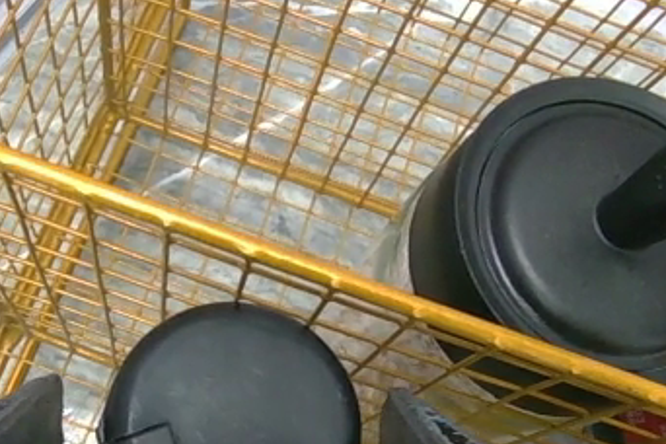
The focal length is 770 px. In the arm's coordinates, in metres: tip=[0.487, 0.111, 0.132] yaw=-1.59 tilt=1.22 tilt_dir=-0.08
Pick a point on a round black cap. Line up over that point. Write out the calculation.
Round black cap: at (228, 433)
Going straight down, the gripper lands at: (220, 401)
Error right in the picture ≈ -0.001 m
Error up in the picture ≈ -0.010 m
Picture right, in the arm's axes = (cos(yaw), sin(yaw)) = (cos(-1.59), sin(-1.59)) = (-0.019, -1.000)
Picture up, in the arm's axes = (-sin(yaw), cos(yaw)) = (1.000, -0.019)
Move = error right * picture right + error up * picture up = -0.001 * (-0.019, -1.000) + (-0.010) * (1.000, -0.019) = (-0.010, 0.001) m
New position = tip + move = (0.487, 0.111) + (-0.010, 0.001) = (0.477, 0.112) m
Distance to move = sqrt((-0.010)^2 + 0.001^2) = 0.010 m
Lined up to begin with (within 0.02 m)? 0.010 < 0.02, so yes
